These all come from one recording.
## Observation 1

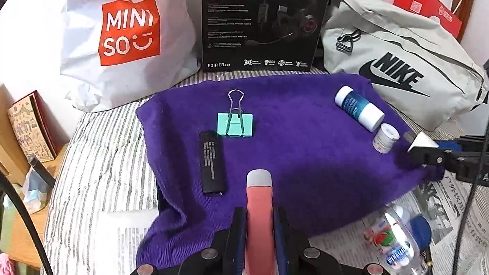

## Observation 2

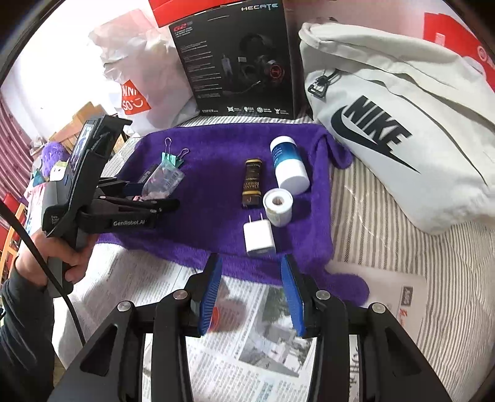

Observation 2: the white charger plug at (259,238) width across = 1 inch
